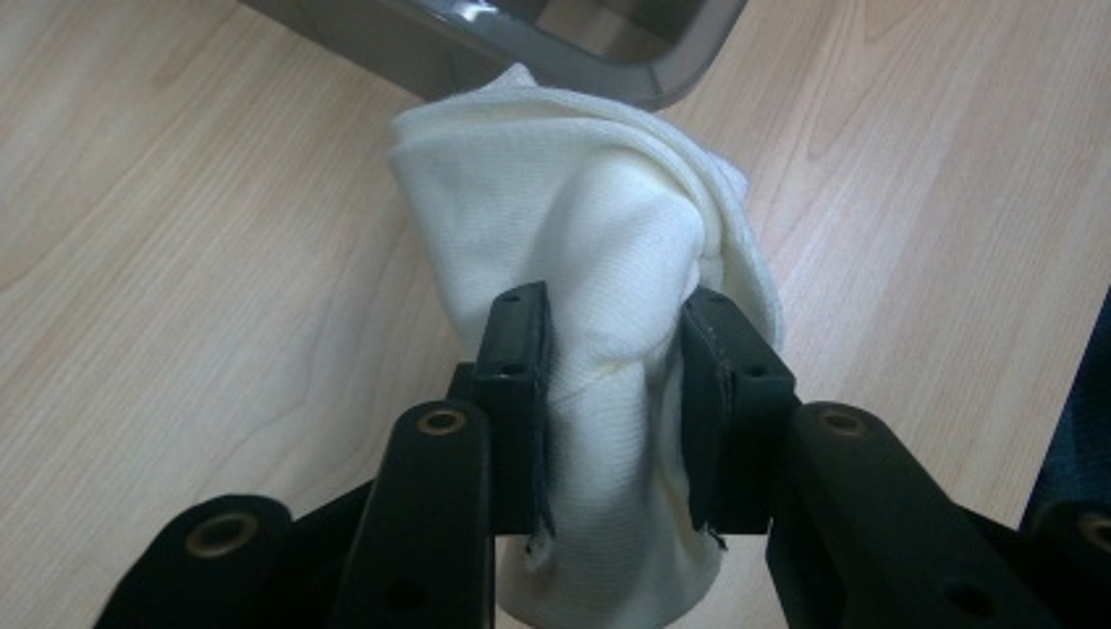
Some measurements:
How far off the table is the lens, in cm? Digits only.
20
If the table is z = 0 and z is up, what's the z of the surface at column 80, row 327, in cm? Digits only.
0
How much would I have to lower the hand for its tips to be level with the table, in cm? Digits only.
9
